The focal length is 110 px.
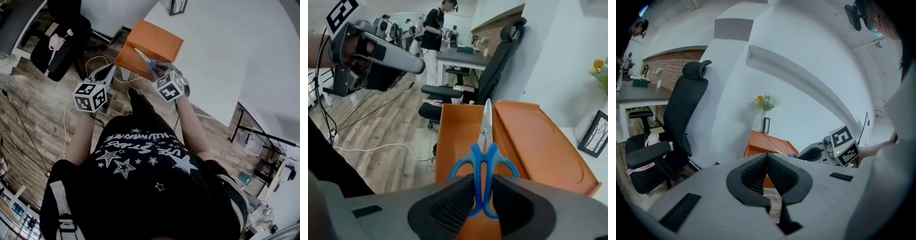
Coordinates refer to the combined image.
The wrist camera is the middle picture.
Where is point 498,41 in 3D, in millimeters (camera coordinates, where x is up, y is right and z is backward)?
(1557, 715, -1739)

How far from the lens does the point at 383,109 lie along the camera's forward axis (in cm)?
158.1

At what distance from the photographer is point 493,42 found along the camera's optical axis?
1950 mm

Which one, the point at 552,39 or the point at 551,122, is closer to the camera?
the point at 551,122

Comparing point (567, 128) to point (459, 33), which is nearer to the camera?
point (567, 128)

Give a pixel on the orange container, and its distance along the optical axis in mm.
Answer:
[537, 143], 173 mm

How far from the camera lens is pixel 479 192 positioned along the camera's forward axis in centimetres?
9.7

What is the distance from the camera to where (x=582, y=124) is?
10.41 inches

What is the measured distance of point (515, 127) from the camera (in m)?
0.200

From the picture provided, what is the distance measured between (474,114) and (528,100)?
599mm

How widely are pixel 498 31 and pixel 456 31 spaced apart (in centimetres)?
421.4

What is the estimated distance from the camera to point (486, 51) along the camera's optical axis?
183.6cm

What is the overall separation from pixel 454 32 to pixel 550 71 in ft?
19.912

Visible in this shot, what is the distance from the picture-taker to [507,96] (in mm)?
825

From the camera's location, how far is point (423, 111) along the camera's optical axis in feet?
3.072

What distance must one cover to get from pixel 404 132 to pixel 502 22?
2.532m

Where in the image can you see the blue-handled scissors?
(485,163)

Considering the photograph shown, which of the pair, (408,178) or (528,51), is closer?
(528,51)

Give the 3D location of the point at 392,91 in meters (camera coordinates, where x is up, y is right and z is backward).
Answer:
(0.522, -1.276, -1.978)
